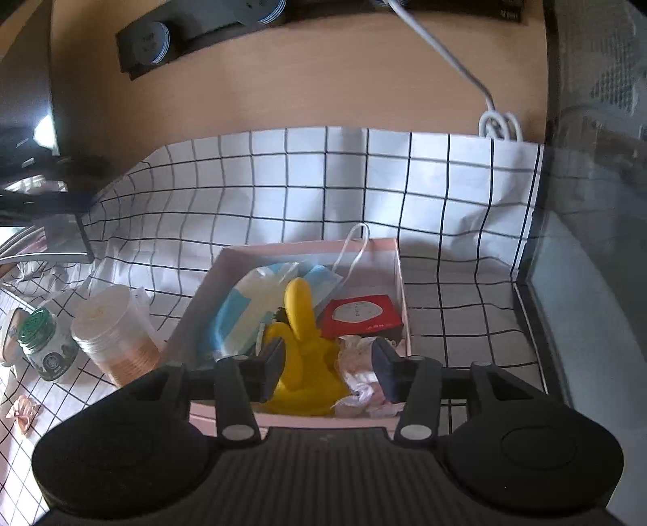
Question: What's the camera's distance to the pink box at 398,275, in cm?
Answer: The camera is 27 centimetres from the pink box at 398,275.

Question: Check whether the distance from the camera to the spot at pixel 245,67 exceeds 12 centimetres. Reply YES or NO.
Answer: YES

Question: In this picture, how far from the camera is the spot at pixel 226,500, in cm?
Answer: Roughly 4 centimetres from the viewpoint.

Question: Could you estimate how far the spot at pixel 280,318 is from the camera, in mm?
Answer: Roughly 237 millimetres.

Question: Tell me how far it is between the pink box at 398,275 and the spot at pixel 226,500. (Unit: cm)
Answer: ~25 centimetres

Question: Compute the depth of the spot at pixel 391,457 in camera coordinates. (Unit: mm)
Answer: 49 millimetres, roughly.

